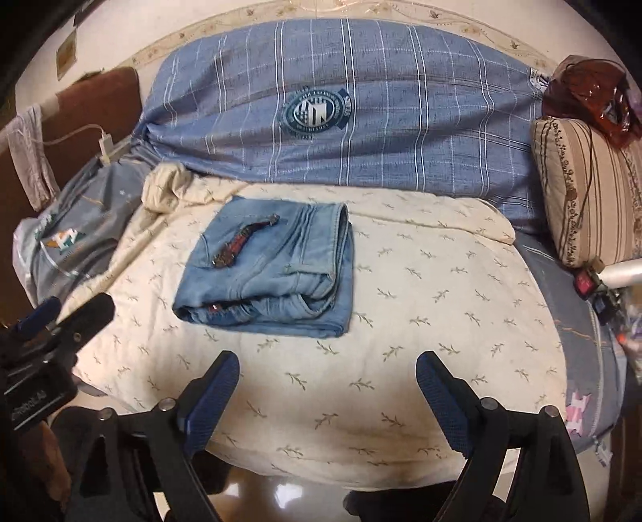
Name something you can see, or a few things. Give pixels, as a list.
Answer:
- striped cushion [590, 188]

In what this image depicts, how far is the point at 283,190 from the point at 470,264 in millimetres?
376

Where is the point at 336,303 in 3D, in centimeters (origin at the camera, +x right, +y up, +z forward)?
(1.3, -2.5, 27.3)

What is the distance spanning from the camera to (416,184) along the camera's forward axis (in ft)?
1.479

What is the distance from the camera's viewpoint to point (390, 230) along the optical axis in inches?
15.27

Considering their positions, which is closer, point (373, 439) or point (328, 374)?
point (373, 439)

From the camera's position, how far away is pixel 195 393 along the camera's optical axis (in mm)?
77

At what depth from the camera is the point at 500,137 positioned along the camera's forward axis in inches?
15.22

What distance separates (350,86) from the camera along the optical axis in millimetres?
409

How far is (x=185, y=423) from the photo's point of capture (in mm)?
62

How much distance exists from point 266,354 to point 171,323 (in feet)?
0.468

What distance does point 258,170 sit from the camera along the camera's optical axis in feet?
1.647

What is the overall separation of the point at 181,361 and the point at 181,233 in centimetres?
26.4

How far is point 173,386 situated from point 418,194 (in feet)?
1.723

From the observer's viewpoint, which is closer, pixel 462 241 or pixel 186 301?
pixel 186 301

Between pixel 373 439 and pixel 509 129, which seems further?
pixel 509 129

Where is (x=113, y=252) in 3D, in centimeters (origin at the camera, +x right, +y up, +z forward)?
(-41.9, 5.8, 35.4)

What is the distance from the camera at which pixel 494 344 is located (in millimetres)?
249
